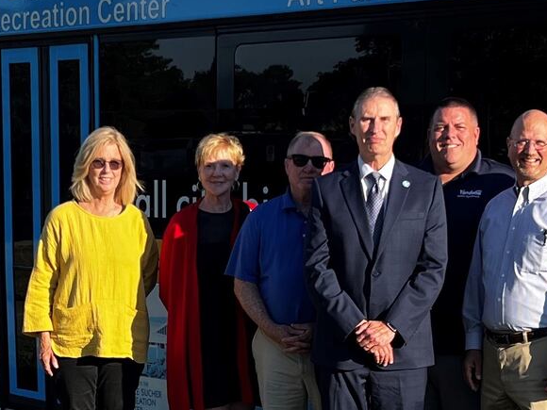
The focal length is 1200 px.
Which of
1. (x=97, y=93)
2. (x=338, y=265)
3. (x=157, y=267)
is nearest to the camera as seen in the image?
(x=338, y=265)

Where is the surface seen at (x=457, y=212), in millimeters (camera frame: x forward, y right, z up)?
(4995, 770, -30)

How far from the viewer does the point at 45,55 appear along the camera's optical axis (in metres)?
7.39

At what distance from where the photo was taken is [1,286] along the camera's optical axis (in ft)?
25.1

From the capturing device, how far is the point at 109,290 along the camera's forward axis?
5.62m

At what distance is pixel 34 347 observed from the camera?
295 inches

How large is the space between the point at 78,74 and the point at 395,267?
3.10m

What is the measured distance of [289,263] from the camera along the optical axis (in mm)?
5131

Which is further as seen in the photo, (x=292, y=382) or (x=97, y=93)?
(x=97, y=93)

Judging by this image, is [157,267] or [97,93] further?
[97,93]

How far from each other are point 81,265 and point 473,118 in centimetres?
189

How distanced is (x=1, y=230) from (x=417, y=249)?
3655 millimetres

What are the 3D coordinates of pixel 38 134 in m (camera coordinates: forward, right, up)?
(7.42, -1.37, 0.41)

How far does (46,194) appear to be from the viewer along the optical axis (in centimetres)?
740

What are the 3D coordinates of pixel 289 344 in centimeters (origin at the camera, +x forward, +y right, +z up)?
(515, 7, -60)

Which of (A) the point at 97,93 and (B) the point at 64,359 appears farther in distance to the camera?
(A) the point at 97,93

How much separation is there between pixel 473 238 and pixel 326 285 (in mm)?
684

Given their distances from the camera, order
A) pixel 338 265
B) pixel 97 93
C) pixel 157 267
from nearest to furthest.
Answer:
pixel 338 265 < pixel 157 267 < pixel 97 93

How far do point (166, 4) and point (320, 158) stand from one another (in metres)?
1.87

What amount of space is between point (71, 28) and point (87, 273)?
6.97ft

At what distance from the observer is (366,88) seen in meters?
5.75

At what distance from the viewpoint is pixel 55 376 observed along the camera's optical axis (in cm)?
557

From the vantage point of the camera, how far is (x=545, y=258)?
14.8 ft
